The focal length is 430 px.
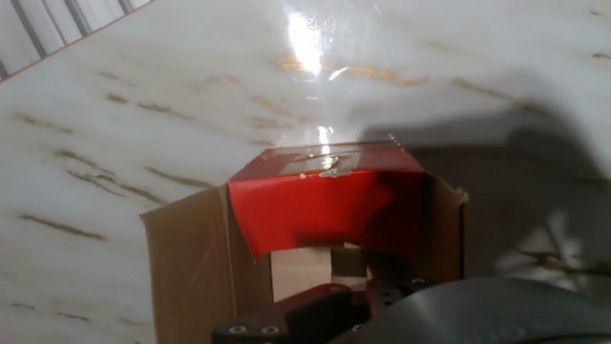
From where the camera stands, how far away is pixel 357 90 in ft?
1.233

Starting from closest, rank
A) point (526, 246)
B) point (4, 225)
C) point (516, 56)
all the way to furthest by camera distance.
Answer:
point (516, 56)
point (526, 246)
point (4, 225)

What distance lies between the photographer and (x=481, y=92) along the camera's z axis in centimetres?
36.9

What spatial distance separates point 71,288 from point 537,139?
1.521ft

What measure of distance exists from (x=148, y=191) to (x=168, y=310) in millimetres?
210

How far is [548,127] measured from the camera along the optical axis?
0.371 m

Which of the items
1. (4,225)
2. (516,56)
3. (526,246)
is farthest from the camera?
(4,225)

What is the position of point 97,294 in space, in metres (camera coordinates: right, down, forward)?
(-0.214, 0.121, 0.435)

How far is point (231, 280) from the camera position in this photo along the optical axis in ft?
0.882

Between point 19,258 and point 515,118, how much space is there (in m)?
0.488

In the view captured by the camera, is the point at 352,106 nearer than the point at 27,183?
Yes

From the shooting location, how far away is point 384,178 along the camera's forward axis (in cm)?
25.3

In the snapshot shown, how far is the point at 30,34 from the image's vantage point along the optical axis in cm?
38.7

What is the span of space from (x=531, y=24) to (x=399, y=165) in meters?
0.197

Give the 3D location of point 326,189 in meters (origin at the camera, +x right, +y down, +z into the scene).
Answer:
(0.009, 0.009, 0.258)

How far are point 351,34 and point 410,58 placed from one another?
54mm

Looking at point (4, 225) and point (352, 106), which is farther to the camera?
point (4, 225)

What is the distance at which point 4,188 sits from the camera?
418mm

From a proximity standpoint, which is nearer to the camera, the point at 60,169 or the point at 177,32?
the point at 177,32

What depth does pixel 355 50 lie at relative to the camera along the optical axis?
369 mm

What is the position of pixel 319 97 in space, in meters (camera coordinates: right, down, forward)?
(0.007, -0.067, 0.380)

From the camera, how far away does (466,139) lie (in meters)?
0.377

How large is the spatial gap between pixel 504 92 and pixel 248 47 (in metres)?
0.222
